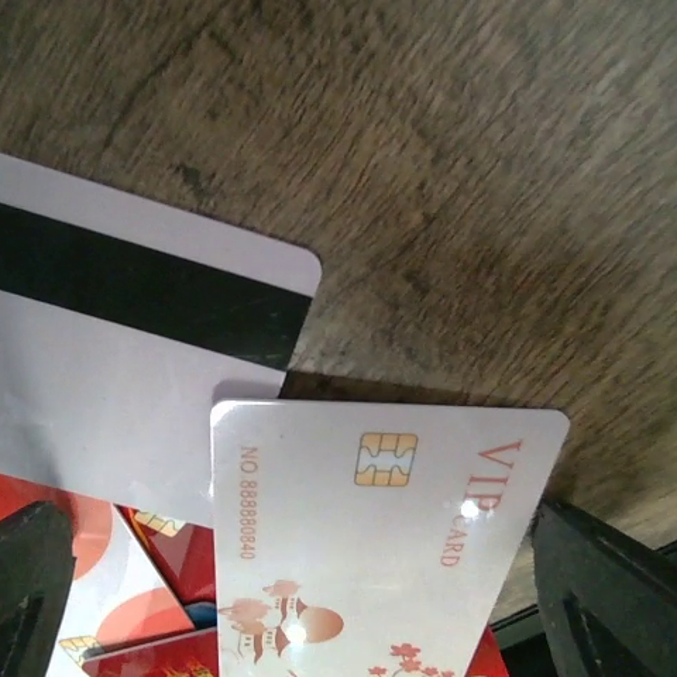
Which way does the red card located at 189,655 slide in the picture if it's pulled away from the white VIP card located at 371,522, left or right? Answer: left
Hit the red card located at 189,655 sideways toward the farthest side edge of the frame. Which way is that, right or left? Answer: right
